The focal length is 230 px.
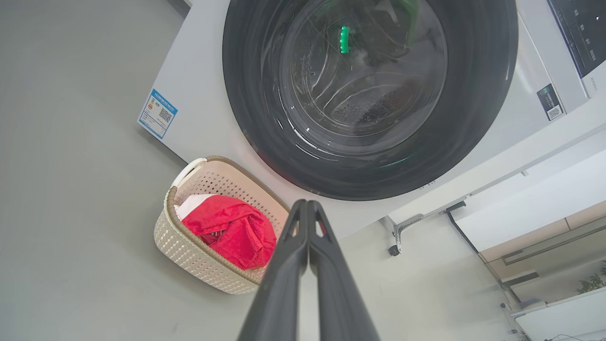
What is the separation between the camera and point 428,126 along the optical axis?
0.43 m

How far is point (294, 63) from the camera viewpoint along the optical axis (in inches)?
18.23

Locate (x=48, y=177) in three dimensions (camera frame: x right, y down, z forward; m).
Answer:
(-0.423, -0.009, 0.359)

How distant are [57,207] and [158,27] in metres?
0.70

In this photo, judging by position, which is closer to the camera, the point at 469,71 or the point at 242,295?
the point at 469,71

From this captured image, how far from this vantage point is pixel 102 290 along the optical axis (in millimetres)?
360

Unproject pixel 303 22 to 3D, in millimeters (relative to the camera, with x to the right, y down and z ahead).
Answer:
(-2, -299, 422)

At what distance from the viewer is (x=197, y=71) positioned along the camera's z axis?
0.47 metres

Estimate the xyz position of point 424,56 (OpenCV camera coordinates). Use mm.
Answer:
(211, -223, 400)

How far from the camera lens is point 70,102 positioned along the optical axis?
430mm

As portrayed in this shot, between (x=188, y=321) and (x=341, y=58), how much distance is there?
0.61 meters

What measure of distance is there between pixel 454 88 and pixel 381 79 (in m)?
0.13

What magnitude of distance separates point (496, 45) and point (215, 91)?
498mm

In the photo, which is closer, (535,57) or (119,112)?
(535,57)

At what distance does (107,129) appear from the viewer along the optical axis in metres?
0.47

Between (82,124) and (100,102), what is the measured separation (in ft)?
0.26

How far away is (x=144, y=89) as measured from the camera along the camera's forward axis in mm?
593

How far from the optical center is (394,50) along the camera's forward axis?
1.384 feet

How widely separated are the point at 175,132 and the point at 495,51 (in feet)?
2.11

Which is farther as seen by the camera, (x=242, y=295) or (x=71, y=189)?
(x=242, y=295)

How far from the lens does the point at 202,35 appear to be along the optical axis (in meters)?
0.44
